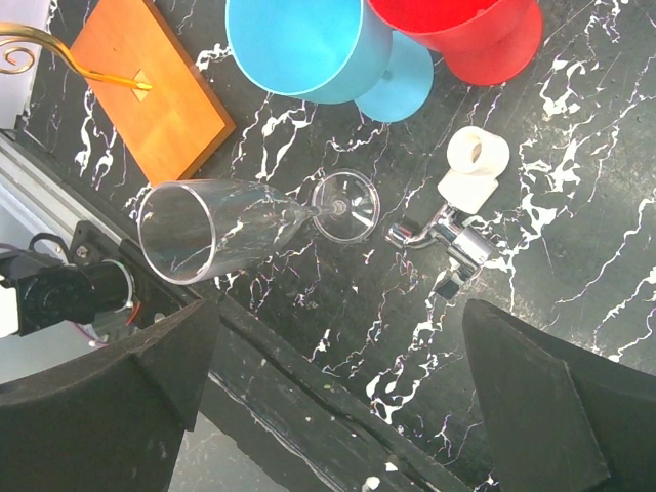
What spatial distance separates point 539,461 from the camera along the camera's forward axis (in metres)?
0.090

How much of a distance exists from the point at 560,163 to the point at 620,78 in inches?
2.71

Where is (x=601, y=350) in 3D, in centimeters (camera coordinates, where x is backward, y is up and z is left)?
(-33.4, -8.1, -21.3)

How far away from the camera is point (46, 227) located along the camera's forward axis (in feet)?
2.033

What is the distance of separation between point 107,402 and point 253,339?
423 millimetres

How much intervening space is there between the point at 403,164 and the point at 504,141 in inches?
3.67

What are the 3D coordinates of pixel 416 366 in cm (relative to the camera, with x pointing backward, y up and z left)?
(-40.5, -11.1, -8.2)

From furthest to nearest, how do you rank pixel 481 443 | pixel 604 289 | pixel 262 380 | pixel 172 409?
pixel 262 380 > pixel 481 443 > pixel 604 289 > pixel 172 409

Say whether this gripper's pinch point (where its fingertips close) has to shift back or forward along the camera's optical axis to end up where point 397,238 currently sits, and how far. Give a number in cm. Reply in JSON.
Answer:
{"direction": "forward", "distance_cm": 23.0}

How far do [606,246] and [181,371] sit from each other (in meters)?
0.324

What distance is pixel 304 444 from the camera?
47.5 cm

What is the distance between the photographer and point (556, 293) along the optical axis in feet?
1.127

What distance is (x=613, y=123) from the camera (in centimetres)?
31.1

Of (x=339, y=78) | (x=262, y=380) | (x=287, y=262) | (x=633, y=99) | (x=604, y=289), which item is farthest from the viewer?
(x=262, y=380)

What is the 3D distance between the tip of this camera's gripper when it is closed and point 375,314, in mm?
274

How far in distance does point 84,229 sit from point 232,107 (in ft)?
0.903

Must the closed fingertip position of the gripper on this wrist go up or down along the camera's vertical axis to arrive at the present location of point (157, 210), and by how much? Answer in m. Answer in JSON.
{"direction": "up", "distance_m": 0.040}

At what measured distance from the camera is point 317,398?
0.467 metres

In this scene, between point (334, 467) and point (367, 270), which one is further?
point (334, 467)

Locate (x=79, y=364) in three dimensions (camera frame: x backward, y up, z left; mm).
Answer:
(-91, -24, 50)

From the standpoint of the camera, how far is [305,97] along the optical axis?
0.796ft

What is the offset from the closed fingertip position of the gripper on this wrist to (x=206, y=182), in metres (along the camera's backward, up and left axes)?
(-0.094, 0.055, 0.069)

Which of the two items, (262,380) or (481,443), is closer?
(481,443)

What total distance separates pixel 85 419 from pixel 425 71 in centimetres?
35.8

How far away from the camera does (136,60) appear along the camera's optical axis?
0.477m

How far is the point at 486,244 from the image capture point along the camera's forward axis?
345 mm
